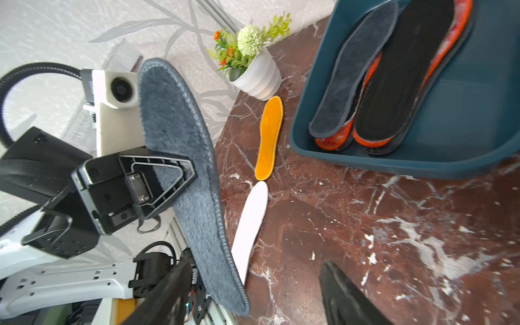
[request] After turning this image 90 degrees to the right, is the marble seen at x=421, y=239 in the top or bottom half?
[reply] bottom
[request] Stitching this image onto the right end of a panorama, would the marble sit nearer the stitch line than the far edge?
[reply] no
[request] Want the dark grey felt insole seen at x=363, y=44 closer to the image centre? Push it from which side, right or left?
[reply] right
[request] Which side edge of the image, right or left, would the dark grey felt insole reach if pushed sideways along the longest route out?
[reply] left
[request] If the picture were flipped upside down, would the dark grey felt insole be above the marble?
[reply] no
